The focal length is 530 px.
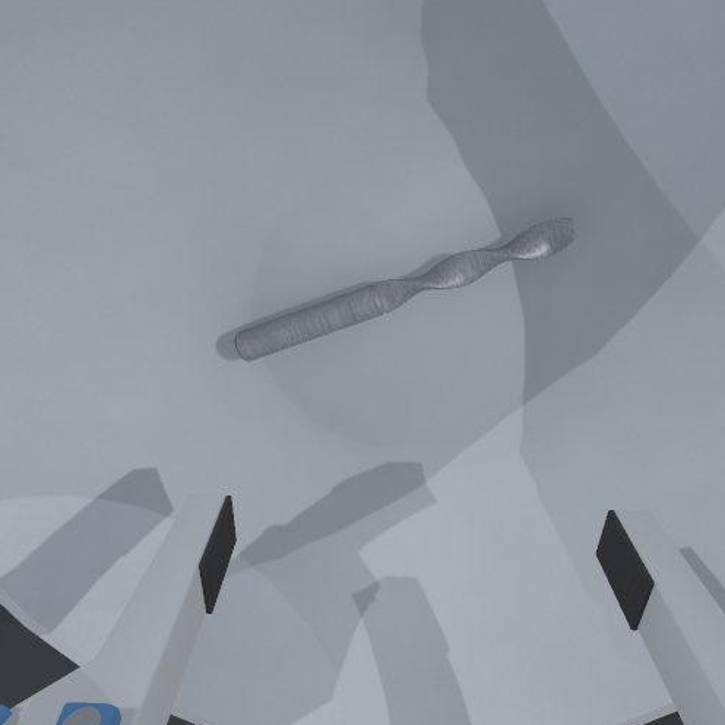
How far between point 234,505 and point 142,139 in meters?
0.089

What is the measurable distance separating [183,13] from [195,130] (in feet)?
0.071

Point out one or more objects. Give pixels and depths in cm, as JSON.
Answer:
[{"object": "bowl", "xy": [423, 421], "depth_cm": 14.3}]

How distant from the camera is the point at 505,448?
0.470 ft

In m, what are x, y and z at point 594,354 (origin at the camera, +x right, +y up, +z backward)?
(0.058, 0.002, -0.131)

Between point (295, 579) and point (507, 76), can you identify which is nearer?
point (507, 76)

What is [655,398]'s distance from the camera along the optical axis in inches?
4.89

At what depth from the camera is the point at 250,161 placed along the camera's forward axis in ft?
0.381

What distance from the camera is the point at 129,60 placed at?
9.1cm

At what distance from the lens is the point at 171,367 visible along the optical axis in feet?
0.427

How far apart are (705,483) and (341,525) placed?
0.090 m

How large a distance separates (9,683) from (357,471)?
16.6 centimetres

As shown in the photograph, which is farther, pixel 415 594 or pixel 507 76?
pixel 415 594

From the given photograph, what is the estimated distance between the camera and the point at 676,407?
0.398 feet

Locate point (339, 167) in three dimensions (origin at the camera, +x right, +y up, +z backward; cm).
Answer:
(-0.5, 4.3, -11.8)

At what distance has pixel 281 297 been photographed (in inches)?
5.15

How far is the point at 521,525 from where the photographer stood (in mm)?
140
